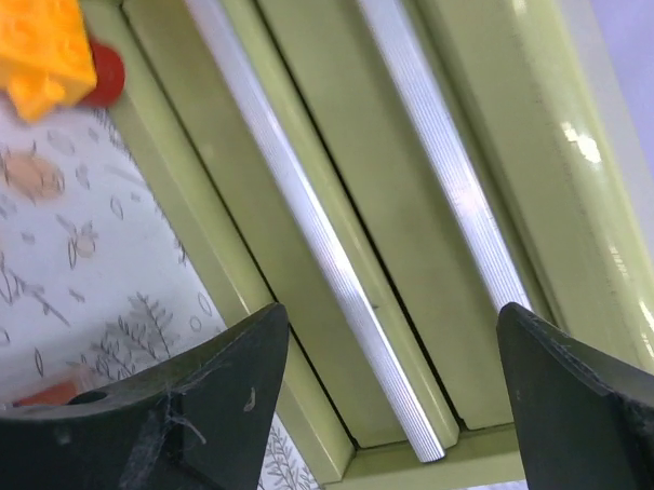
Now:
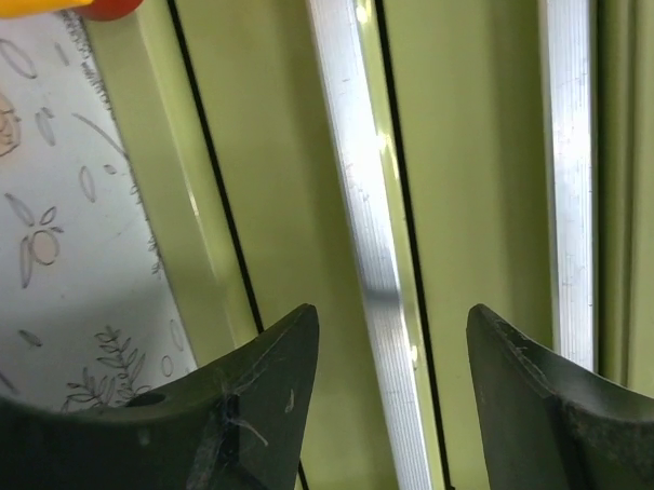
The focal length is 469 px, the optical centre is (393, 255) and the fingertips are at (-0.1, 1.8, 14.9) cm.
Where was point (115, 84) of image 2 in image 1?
[134, 147]
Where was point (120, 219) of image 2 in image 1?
[146, 228]
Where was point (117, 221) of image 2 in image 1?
[143, 229]
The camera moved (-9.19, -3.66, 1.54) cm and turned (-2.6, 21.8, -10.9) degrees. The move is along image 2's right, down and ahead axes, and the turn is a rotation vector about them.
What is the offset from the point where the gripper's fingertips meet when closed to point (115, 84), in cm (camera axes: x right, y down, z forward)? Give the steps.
Match in image 1: (134, 147)
Lens distortion: small
Without the rotation = (134, 147) rotated by (2.6, -21.8, 10.9) degrees = (-144, -7)
Shift in x = -144 - 115 = -259 px
Pixels from centre = -144 - 393 = -537 px
Depth = (focal length · move right - pixels from centre · move ahead) / shift = (469 · (-9.19) - (-537) · 1.54) / (-259) = (-4310.11 - (-826.98)) / (-259) = -3483.13 / (-259) = 13.4 cm
Right of the camera ≈ -8.1 cm
Down from the camera ≈ -5.0 cm
Offset = (right, down, depth) - fingertips = (-8.1, -5.0, 13.4) - (-0.1, 1.8, 14.9) = (-8.0, -6.8, -1.5) cm
Between the fingers? no
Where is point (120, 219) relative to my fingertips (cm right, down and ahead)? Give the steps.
Match in image 1: (146, 228)
Lens distortion: small
Without the rotation = (146, 228) rotated by (2.6, -21.8, 10.9) degrees = (-142, 108)
Shift in x = -142 - 120 = -262 px
Pixels from centre = -142 - 393 = -535 px
Depth = (focal length · move right - pixels from centre · move ahead) / shift = (469 · (-9.19) - (-535) · 1.54) / (-262) = (-4310.11 - (-823.9)) / (-262) = -3486.21 / (-262) = 13.3 cm
Right of the camera = (x - centre x) · depth / focal length = (120 - 393) · 13.3 / 469 = -7.7 cm
Down from the camera = (y - centre y) · depth / focal length = (219 - 255) · 13.3 / 469 = -1.0 cm
Offset = (right, down, depth) - fingertips = (-7.7, -1.0, 13.3) - (-0.1, 1.8, 14.9) = (-7.6, -2.8, -1.6) cm
Between the fingers? no
